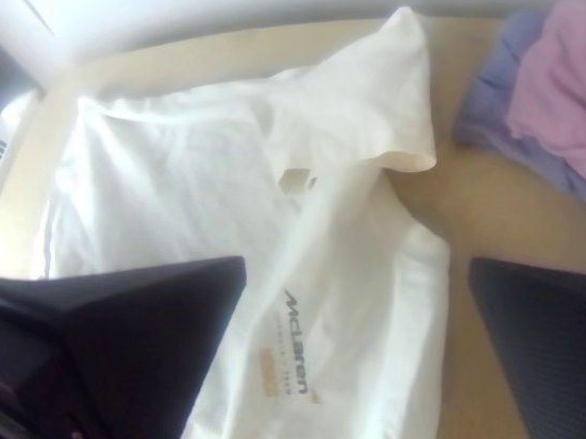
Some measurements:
Distance of the shirt near 337,228 from the lens, in m? Number only. 0.291
What's the distance to the surface at 171,355 from the camera position, in m? Number only. 0.077
Any idea how far the surface at 384,383 is from the shirt near 337,228, in m? Number only. 0.127
How much more remote from the camera is the surface at 91,132 than the surface at 216,197, in m? Number only. 0.156
Kindly provide the distance between the surface at 171,355 and the surface at 584,95. I need it in m. Number only. 0.271
For this image, determine the depth of the surface at 384,383. I need it in m. Number only. 0.245
